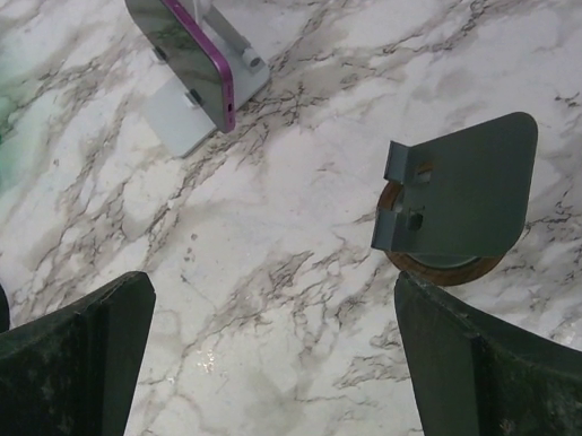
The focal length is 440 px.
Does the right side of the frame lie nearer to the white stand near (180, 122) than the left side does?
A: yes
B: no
B
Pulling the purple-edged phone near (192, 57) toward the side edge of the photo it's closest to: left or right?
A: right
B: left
B
